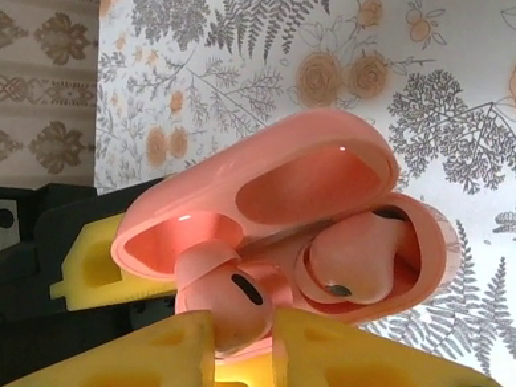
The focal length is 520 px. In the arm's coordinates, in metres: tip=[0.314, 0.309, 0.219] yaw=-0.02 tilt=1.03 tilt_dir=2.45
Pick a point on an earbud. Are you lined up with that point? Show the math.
Earbud: at (346, 264)
Going straight down, the gripper lands at: (245, 331)
Offset right in the image ≈ 0.016 m
Offset up in the image ≈ 0.012 m
Image right, in the arm's axes = (cos(yaw), sin(yaw)) = (cos(-0.02), sin(-0.02)) = (1.000, -0.020)
Image up, in the arm's axes = (-sin(yaw), cos(yaw)) = (0.020, 1.000)
Move = offset right × image right + offset up × image up = 0.016 × (1.000, -0.020) + 0.012 × (0.020, 1.000) = (0.016, 0.012) m
Goal = tip + move = (0.314, 0.309) + (0.016, 0.012) = (0.330, 0.321) m
Length of the move = √(0.016² + 0.012²) = 0.02000 m
Lined up (within 0.02 m)? 0.02000 ≥ 0.02, so no
